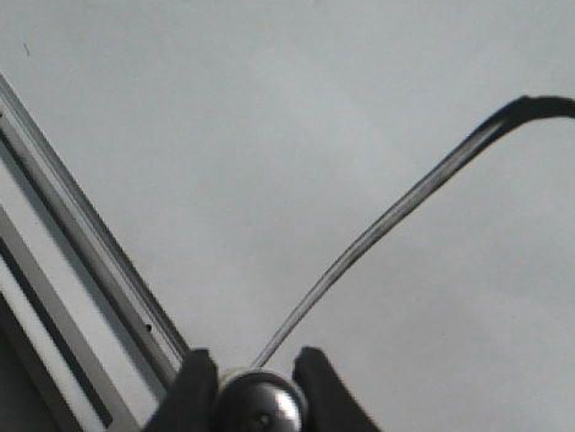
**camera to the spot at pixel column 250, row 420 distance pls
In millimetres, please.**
It's about 88 mm away.

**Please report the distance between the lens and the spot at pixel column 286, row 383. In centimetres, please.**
It's 9.2 cm away.

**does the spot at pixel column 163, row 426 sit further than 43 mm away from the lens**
yep

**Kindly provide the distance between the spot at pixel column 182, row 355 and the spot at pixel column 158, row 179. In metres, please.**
I'd say 0.070 m.

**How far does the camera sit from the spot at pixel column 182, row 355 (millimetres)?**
216 mm from the camera.

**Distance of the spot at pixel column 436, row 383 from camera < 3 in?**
nope

